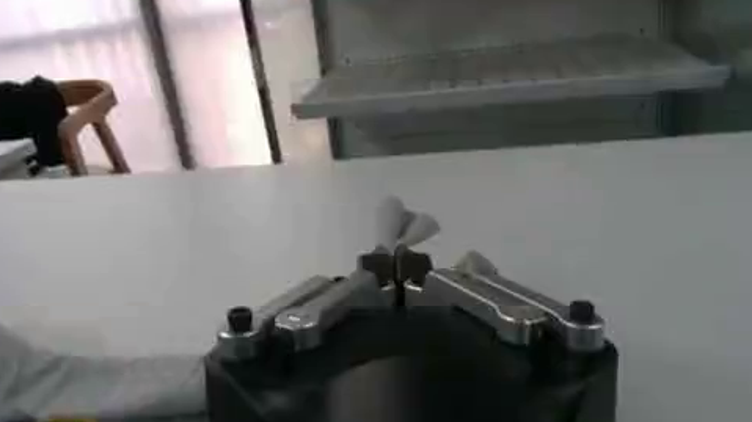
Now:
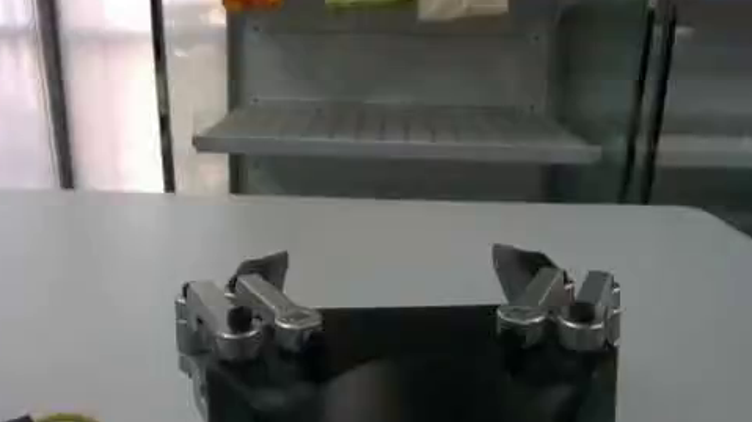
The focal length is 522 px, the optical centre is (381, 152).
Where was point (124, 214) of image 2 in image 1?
[235, 188]
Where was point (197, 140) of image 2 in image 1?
[295, 108]
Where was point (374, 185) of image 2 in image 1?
[475, 134]
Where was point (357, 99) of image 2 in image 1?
[449, 47]
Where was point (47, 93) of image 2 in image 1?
[159, 80]
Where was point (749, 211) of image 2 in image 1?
out of view
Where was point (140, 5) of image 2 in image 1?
out of view
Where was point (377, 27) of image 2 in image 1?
out of view
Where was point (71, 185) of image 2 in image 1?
[190, 164]
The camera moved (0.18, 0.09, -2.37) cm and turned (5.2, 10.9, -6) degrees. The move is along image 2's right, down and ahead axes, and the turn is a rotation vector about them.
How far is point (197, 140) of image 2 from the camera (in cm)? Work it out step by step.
In image 1: (295, 108)
Lens distortion: small
Corrected for the turn = (295, 108) rotated by (-5.2, -10.9, 6) degrees = (192, 140)
Shift in x = 192 - 197 = -5 px, too small to triangulate
Depth ≈ 114.1 cm
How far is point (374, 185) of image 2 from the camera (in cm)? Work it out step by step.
In image 1: (475, 134)
Lens distortion: small
Corrected for the turn = (475, 134) rotated by (-5.2, -10.9, 6) degrees = (374, 186)
Shift in y = 186 - 185 = 1 px, too small to triangulate
Depth ≈ 152.8 cm
